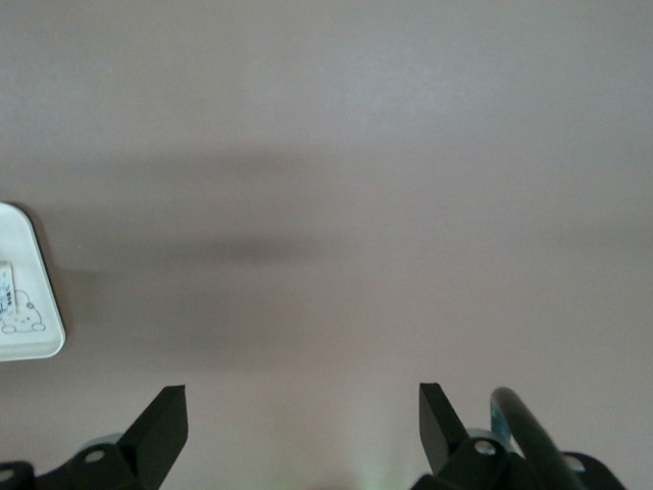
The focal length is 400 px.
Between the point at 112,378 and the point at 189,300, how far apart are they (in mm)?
176

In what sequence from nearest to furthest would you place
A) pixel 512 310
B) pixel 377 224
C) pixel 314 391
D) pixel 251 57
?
pixel 251 57 < pixel 377 224 < pixel 512 310 < pixel 314 391

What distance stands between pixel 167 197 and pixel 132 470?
0.42 meters

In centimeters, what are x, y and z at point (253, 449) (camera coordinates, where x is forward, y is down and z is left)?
(61.6, 31.9, 11.9)

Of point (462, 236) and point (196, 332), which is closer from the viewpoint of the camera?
point (462, 236)

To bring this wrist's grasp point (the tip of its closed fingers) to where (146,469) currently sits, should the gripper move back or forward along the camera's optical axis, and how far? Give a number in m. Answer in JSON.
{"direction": "back", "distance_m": 0.048}

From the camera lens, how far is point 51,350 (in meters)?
0.54

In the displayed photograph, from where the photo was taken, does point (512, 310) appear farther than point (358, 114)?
Yes

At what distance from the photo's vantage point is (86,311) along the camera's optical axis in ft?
1.76

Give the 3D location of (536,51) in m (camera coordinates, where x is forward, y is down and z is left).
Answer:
(0.444, -0.222, -0.235)

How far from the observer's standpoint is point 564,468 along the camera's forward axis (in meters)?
0.09

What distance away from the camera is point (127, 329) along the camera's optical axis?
545 mm

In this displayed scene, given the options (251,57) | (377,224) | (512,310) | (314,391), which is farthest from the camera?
(314,391)

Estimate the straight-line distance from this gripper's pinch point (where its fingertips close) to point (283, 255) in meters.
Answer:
0.36

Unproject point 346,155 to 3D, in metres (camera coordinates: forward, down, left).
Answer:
(0.478, -0.110, -0.021)

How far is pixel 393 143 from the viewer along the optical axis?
18.65 inches

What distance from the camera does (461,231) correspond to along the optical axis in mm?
510

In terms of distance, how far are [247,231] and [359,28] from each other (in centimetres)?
27.1

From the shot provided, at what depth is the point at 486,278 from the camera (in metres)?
0.53

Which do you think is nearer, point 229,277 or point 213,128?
point 213,128

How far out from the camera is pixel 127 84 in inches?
17.61

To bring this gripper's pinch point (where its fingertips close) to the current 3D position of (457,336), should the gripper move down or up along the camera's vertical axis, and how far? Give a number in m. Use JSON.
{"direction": "down", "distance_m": 0.067}

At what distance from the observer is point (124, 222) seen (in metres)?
0.50

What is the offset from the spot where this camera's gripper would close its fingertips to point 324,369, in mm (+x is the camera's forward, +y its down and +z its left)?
(408, 117, -5)

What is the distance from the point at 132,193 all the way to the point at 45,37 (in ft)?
0.61

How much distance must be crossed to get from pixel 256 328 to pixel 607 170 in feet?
1.63

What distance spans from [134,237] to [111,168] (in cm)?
8.8
